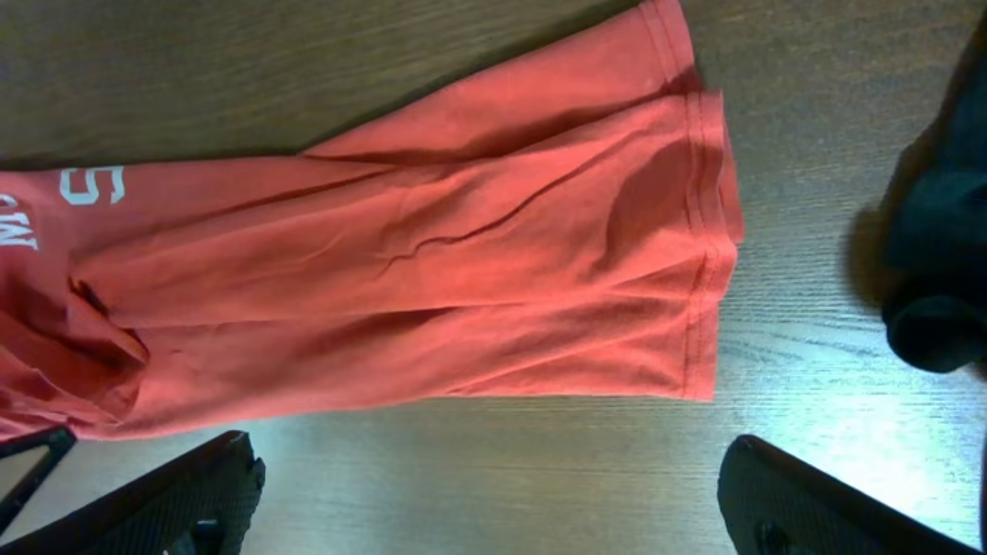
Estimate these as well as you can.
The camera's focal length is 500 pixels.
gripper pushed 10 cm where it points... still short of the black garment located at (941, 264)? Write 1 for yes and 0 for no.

1

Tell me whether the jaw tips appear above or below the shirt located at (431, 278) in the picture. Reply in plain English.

The jaw tips appear below the shirt located at (431, 278) in the picture.

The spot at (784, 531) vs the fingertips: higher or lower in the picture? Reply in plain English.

The spot at (784, 531) is lower in the picture.

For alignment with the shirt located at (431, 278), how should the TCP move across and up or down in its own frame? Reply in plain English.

To line the gripper up with the shirt located at (431, 278) in its own frame, it should move 3.2 cm left and 4.0 cm down.

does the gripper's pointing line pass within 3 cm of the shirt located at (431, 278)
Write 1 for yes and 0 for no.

0

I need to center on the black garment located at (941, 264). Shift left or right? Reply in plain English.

The black garment located at (941, 264) lies to the gripper's right.

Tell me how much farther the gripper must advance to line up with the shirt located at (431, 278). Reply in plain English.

In the pointing direction, the distance still to close between the jaws and the shirt located at (431, 278) is 16.9 cm.

